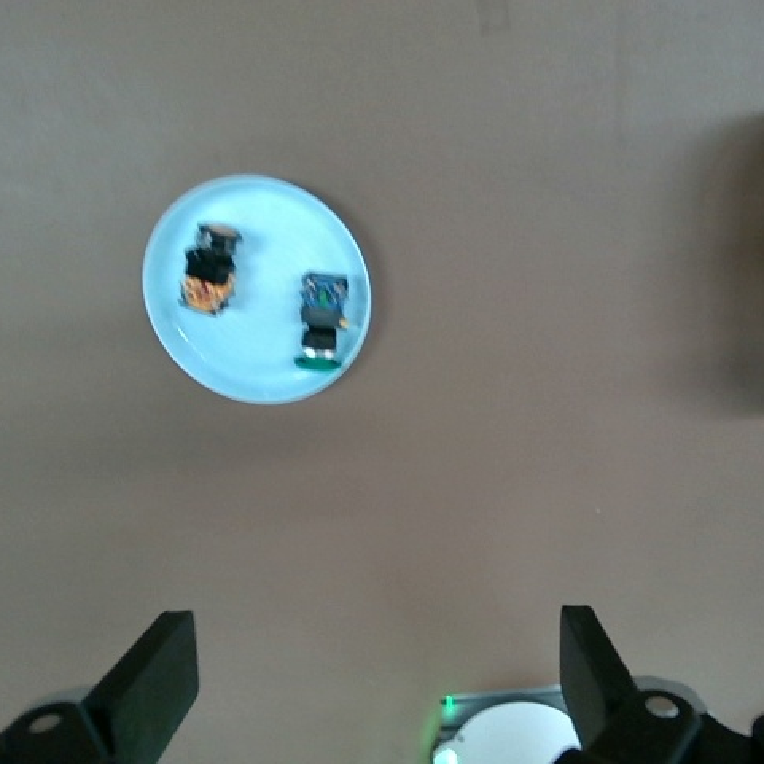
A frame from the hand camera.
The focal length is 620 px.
From the wrist camera, does the blue plate at (x=237, y=350) show up left or right of the gripper? Answer in a sentence.
Compared with the jaws, the blue plate at (x=237, y=350) is off to the left.

How far forward until the jaws are level with the blue plate at (x=237, y=350)? A rough figure will do. Answer in a sentence.
Depth-wise, along the approach, the blue plate at (x=237, y=350) lies in front of the fingers by 37 cm.

